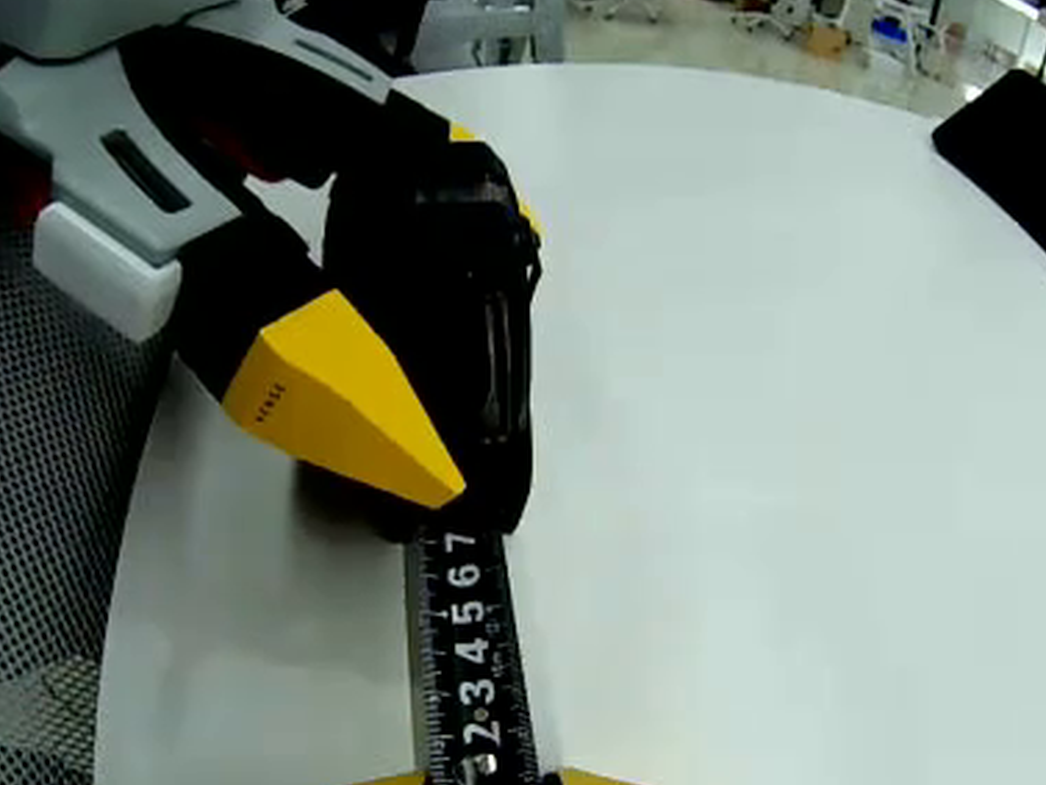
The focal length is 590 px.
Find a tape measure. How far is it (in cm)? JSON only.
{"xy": [481, 764], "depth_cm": 11.0}
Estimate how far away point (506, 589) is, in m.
0.14
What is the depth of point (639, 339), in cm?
20.4
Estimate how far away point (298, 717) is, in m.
0.14
